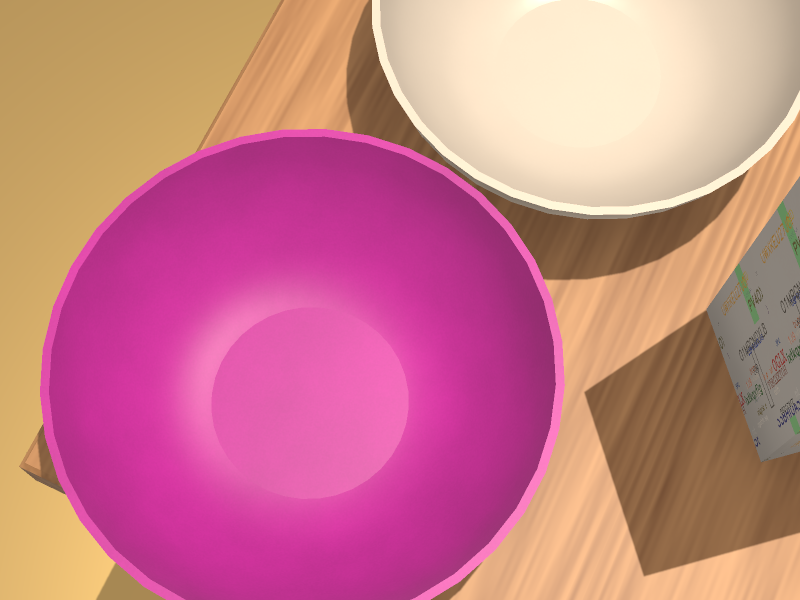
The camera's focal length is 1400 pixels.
Operator: How far are the bowl located at [302, 374] and the point at [295, 469] from each other? No need to be exact.
Robot: Estimated: 36 millimetres.
Operator: How far are the point at [397, 354] and the point at [332, 206] from each other? No need to be exact.
Robot: Estimated: 60 millimetres.
Operator: How far are the point at [436, 427] and the point at [184, 170] from each other? No need to be exact.
Robot: Estimated: 129 millimetres.
